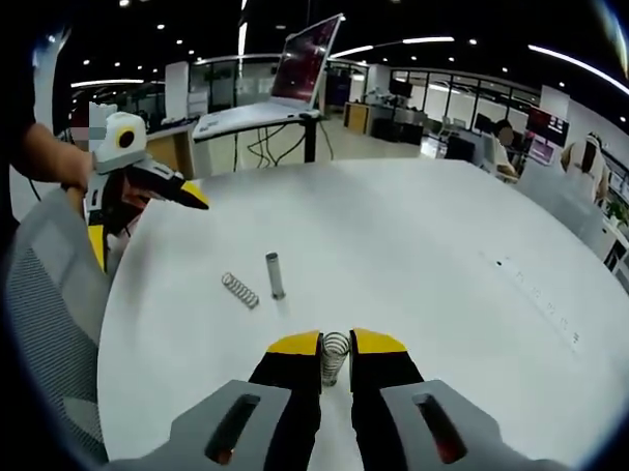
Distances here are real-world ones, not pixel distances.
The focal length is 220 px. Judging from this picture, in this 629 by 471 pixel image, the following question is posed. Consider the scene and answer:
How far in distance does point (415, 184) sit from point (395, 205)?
15.6 cm

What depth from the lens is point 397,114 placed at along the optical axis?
434.6 centimetres

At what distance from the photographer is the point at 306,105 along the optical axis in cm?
40.1

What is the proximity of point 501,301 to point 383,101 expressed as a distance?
222.15 inches

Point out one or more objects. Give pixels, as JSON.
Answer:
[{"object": "spring", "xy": [333, 362]}]

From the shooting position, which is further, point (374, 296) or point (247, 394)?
point (374, 296)

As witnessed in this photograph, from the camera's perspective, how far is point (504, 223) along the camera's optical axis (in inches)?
15.19

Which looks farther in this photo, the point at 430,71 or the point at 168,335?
the point at 430,71

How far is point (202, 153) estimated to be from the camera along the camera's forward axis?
7.026ft

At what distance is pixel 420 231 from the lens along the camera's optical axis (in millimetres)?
339

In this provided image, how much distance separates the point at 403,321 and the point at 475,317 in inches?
3.86

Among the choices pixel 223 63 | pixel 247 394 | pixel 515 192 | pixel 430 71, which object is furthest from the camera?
pixel 430 71

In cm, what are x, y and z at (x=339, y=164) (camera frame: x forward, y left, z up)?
(59.8, -6.9, 20.3)

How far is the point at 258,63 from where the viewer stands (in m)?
4.21

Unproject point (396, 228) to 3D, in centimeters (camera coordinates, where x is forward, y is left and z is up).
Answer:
(34.4, -13.4, 1.2)

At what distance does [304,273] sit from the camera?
0.26m

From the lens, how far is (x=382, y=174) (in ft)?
1.80

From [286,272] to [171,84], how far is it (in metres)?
6.17
